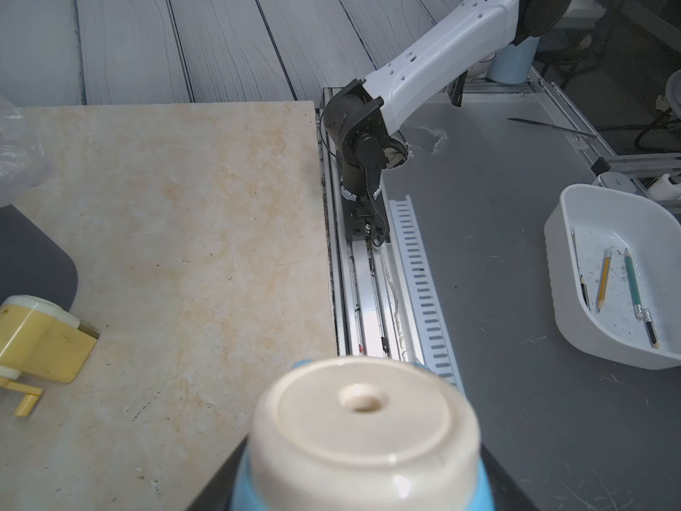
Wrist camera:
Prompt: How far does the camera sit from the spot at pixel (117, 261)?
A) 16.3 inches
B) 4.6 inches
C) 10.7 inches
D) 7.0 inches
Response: A)

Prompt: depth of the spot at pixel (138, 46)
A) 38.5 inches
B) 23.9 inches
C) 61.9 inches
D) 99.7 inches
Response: B)

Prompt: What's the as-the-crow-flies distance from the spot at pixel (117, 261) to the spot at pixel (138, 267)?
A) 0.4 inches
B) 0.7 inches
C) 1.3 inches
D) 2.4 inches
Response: C)

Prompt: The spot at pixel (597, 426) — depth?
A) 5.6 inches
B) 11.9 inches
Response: B)

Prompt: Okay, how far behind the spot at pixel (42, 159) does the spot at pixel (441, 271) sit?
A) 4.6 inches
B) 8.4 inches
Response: A)

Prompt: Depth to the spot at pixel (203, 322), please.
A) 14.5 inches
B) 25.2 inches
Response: A)

